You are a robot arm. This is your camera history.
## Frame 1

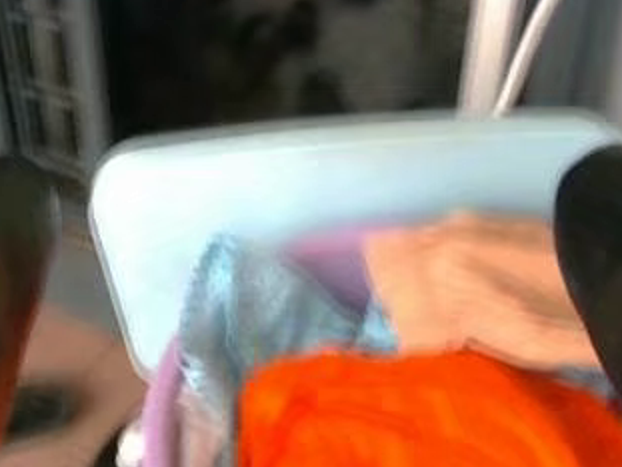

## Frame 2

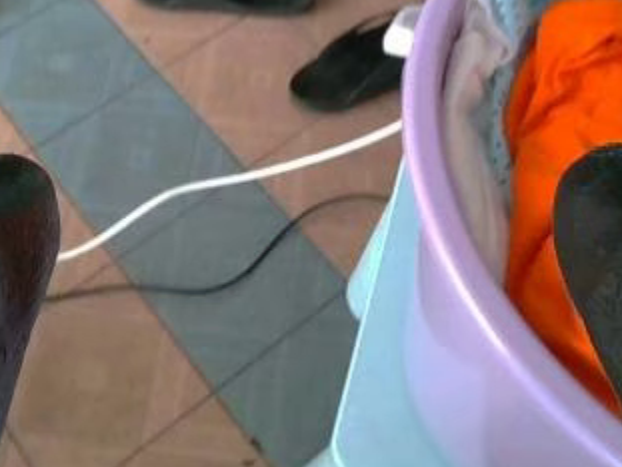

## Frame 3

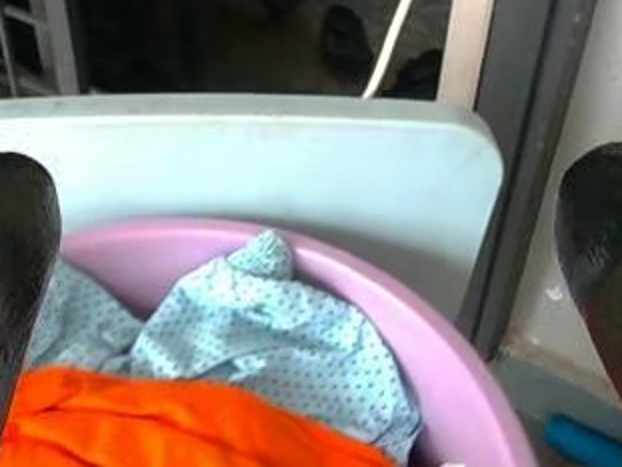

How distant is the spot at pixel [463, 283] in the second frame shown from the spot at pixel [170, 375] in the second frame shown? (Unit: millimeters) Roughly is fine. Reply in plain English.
The estimated distance from the spot at pixel [463, 283] in the second frame shown to the spot at pixel [170, 375] in the second frame shown is 663 millimeters.
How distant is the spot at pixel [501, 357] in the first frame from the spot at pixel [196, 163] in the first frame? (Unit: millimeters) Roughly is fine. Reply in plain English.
The estimated distance from the spot at pixel [501, 357] in the first frame to the spot at pixel [196, 163] in the first frame is 234 millimeters.
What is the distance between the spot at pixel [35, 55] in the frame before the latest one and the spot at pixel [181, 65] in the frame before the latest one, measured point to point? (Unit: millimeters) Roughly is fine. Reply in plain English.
Measured in 3D, the distance from the spot at pixel [35, 55] in the frame before the latest one to the spot at pixel [181, 65] in the frame before the latest one is 201 millimeters.
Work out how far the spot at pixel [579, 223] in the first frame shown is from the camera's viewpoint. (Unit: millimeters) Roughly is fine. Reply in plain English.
In camera coordinates, the spot at pixel [579, 223] in the first frame shown has a depth of 102 millimeters.
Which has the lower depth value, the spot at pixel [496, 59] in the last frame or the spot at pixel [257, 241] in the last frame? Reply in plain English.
Of the spot at pixel [496, 59] in the last frame and the spot at pixel [257, 241] in the last frame, the one in front from the camera's view is the spot at pixel [257, 241] in the last frame.
